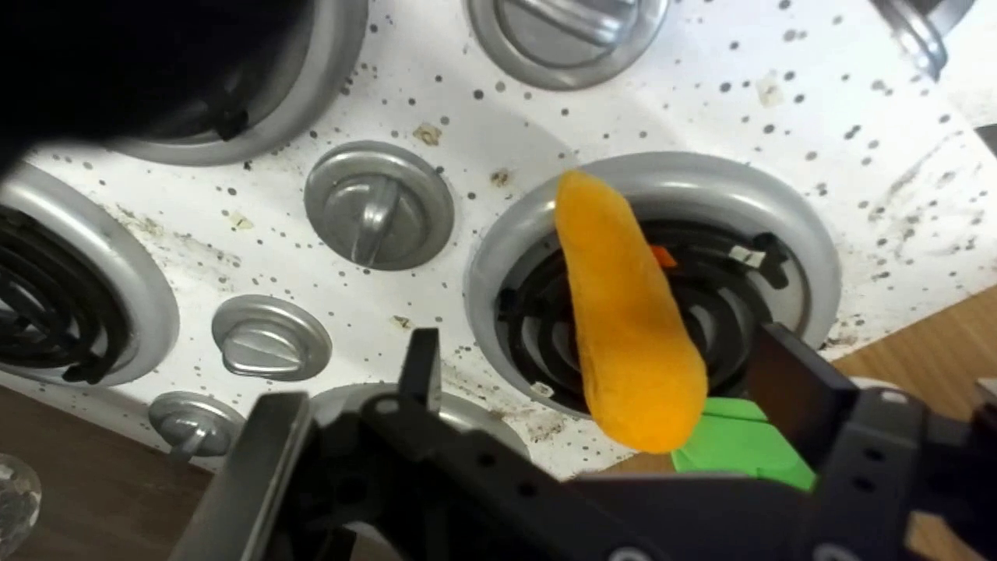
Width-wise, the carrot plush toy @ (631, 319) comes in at 3 centimetres.
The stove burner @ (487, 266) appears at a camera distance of 21 centimetres.
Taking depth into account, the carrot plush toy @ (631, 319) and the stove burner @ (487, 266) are 7 centimetres apart.
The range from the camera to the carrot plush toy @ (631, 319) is 16 centimetres.
